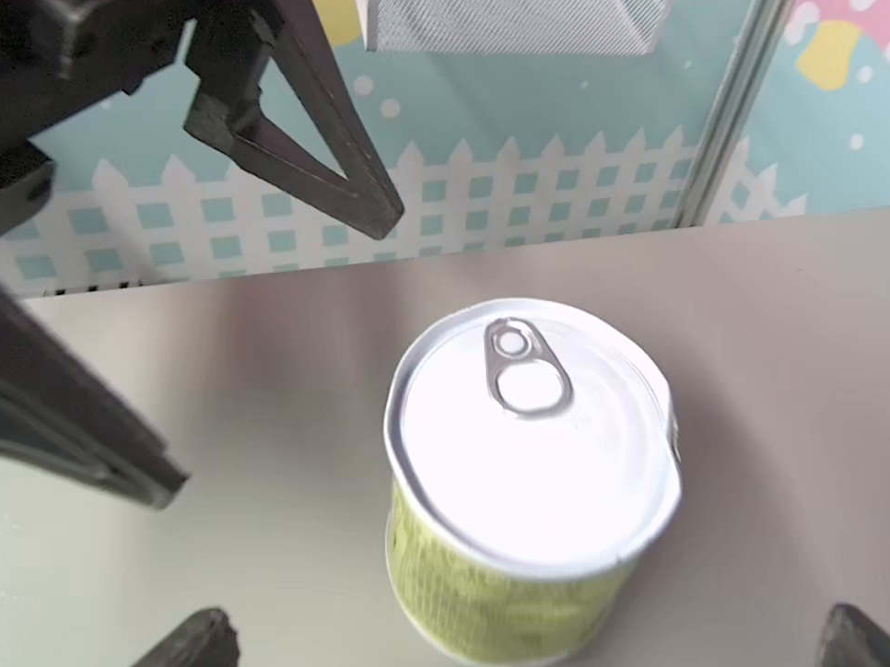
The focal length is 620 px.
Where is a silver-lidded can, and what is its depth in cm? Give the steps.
Location: (532, 421)
Edges: (394, 486), (680, 479)
Span in the image = √((680 - 394)² + (486 - 479)²) = 286 px
Physical span ≈ 6.7 cm
Distance from the camera = focal length × physical span / span in the image = 620 × 6.7 / 286 = 14.5 cm
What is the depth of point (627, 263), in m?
0.297
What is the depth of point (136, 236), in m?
0.663
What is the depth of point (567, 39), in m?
0.510
